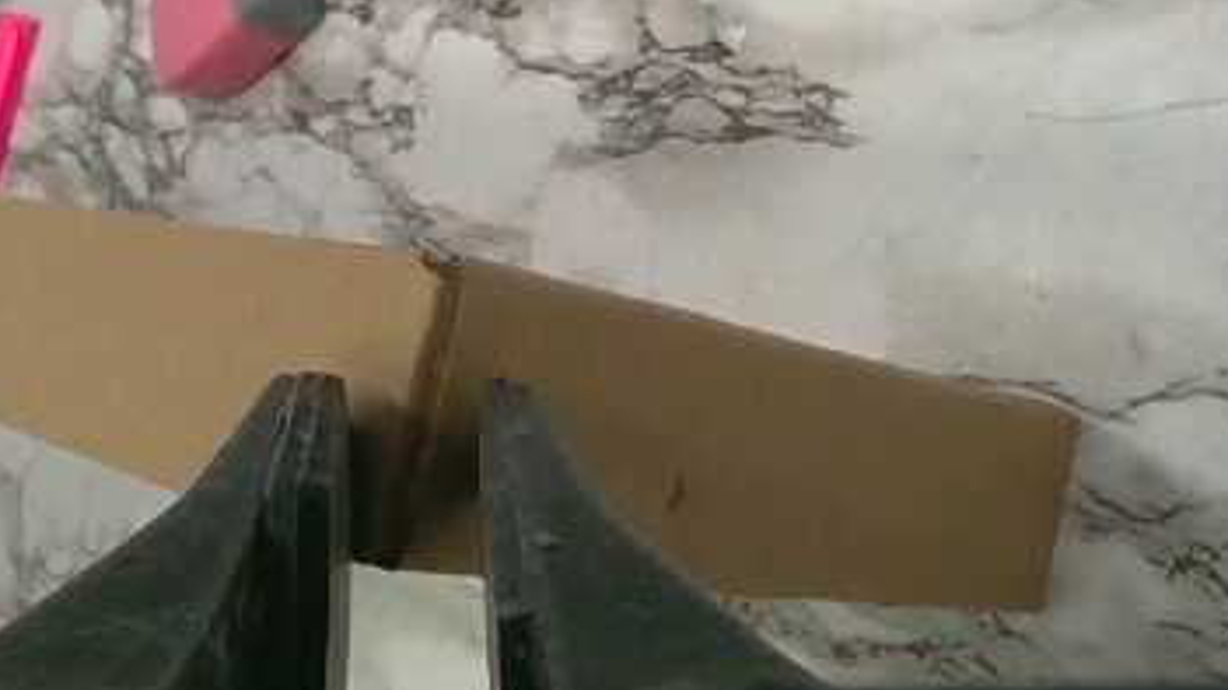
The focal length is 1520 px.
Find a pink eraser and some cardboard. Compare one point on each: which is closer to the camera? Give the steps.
Pink eraser: at (232, 8), depth ~ 39.2 cm
Cardboard: at (830, 474), depth ~ 19.0 cm
Depths: 19.0 < 39.2
Answer: cardboard
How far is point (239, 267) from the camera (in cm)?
17.1
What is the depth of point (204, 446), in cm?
16.7
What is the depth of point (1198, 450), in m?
0.22
